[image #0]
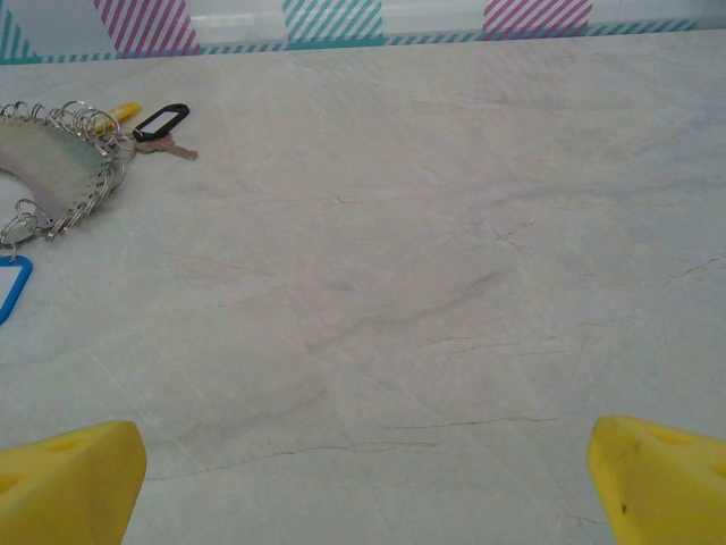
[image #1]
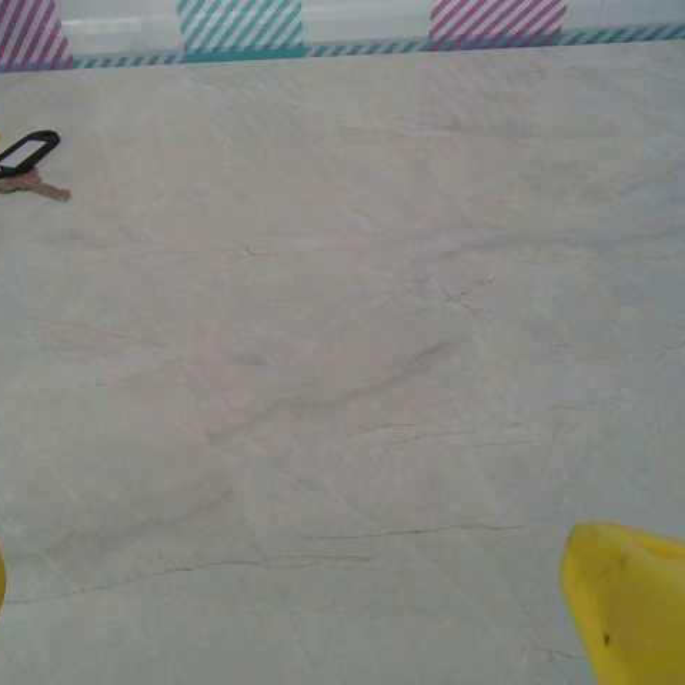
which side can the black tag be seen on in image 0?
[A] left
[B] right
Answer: [A] left
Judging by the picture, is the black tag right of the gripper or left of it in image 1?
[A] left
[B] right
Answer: [A] left
